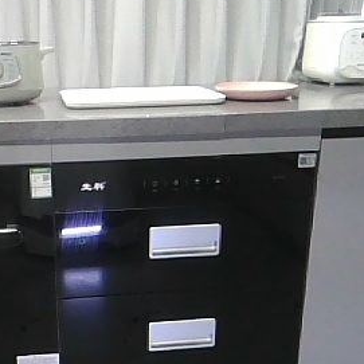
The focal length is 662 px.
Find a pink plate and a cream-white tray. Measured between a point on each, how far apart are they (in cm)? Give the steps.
Pink plate: at (258, 90), depth: about 155.4 cm
Cream-white tray: at (142, 96), depth: about 164.9 cm
Offset in the image plane: about 26.4 cm
Depth offset = 164.9 - 155.4 = 9.5 cm
Total distance = sqrt(offset in the image plane^2 + depth offset^2) = sqrt(26.4^2 + 9.5^2) = 28.1 cm
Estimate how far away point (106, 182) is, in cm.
142.7
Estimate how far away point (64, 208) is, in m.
1.436
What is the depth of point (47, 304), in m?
1.510
